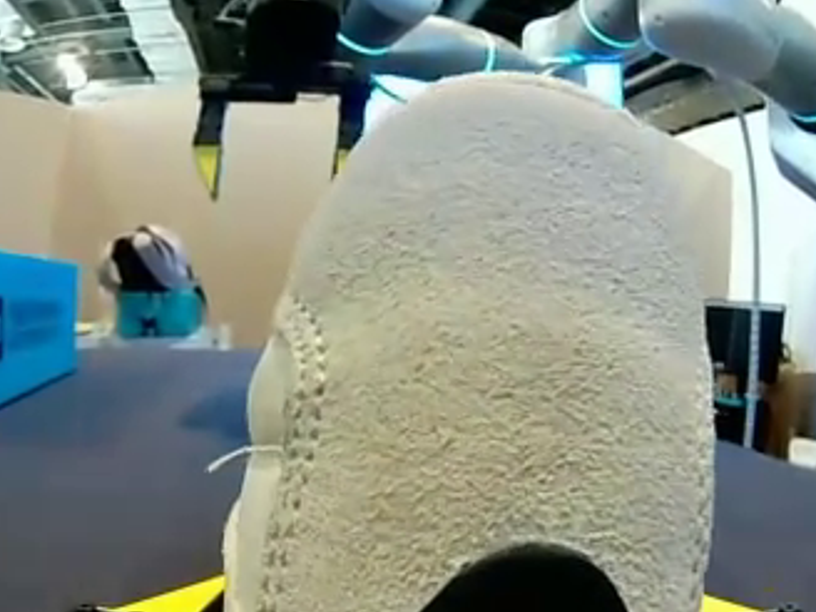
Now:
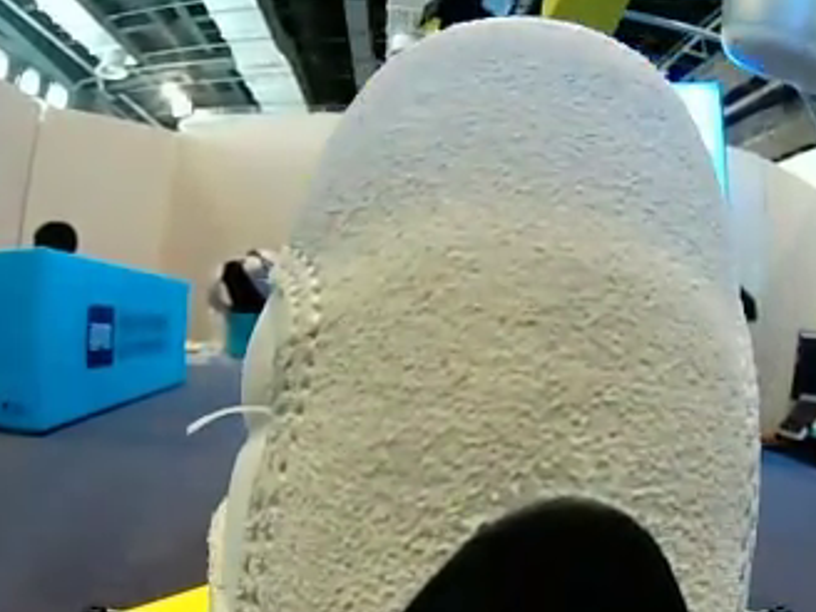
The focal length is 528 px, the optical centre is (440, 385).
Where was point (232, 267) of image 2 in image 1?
[122, 244]
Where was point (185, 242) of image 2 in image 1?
[75, 220]
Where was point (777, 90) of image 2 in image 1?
[680, 67]
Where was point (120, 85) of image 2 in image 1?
[16, 57]
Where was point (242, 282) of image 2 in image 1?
[131, 259]
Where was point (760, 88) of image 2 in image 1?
[661, 63]
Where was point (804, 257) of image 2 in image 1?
[699, 228]
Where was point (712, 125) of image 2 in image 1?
[612, 99]
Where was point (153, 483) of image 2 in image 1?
[53, 488]
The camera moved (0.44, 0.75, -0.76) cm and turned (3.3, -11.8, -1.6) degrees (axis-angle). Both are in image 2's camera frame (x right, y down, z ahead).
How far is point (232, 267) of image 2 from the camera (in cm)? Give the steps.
Match in image 1: (122, 244)
Lens distortion: too large to triangulate
Estimated depth ≈ 176.4 cm
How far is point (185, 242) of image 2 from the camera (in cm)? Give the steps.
Match in image 1: (75, 220)
Lens distortion: too large to triangulate
Estimated depth ≈ 235.5 cm
